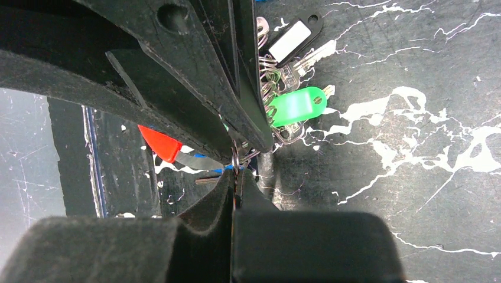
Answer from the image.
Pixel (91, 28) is 12.9 cm above the tabletop.
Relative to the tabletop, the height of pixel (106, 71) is 12.5 cm.
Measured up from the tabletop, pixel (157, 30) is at 13.0 cm.
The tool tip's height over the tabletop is 5.3 cm.
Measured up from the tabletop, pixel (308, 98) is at 2.8 cm.
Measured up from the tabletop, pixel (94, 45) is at 12.8 cm.
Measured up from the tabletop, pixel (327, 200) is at 0.0 cm.
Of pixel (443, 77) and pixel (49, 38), pixel (443, 77) is lower.
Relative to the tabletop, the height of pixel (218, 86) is 10.5 cm.
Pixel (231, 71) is 9.6 cm above the tabletop.
